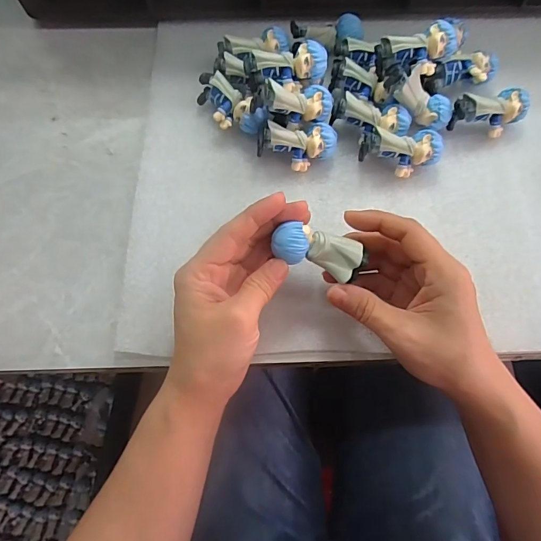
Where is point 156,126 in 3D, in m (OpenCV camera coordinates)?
(-0.097, -0.122, 0.346)

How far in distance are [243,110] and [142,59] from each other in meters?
0.129

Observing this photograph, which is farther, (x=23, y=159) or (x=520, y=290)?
(x=23, y=159)

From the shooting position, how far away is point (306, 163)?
0.330m

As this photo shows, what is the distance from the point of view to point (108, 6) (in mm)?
381

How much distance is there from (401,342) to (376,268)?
0.066 m

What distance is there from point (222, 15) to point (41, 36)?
6.97 inches

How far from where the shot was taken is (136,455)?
0.810ft

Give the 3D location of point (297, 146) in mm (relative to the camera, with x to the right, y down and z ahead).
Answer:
(21, -96, 317)

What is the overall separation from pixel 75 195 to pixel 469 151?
12.92 inches

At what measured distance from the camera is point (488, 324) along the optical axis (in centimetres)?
29.8

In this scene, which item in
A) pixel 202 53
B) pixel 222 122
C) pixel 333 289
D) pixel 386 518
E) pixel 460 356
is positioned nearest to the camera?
pixel 460 356

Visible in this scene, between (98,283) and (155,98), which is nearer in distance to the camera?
(98,283)

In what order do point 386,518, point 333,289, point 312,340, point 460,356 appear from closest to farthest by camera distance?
point 460,356
point 333,289
point 312,340
point 386,518

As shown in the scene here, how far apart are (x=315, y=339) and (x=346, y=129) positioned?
180 mm

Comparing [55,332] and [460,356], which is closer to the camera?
[460,356]

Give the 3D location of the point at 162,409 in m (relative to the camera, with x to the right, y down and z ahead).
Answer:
(-0.063, 0.081, 0.242)

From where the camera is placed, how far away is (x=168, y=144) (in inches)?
13.43

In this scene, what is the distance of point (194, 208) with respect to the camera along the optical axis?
0.323 metres

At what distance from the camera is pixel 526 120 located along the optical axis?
1.156ft

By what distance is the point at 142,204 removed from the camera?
31.8 centimetres

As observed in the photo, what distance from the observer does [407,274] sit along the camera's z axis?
10.85 inches

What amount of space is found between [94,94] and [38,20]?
0.358 feet
